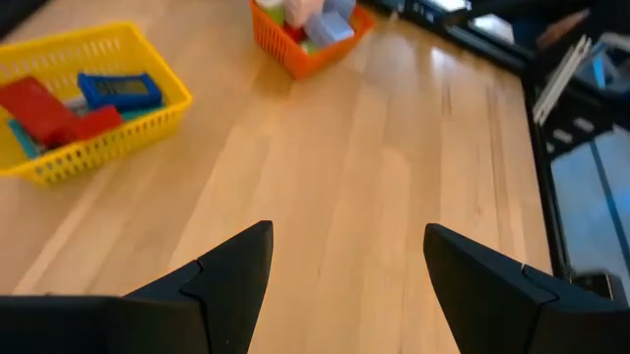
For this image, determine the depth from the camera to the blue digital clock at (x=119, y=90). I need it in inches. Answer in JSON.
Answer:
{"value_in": 11.7}
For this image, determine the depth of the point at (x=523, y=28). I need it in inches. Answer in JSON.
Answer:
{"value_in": 27.4}
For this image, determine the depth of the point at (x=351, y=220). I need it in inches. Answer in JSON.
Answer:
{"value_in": 14.4}
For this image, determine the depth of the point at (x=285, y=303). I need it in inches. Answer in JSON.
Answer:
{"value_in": 11.8}
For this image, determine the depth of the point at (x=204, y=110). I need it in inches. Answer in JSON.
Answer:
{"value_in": 14.3}
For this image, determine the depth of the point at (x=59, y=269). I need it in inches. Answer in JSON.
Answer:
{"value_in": 10.0}
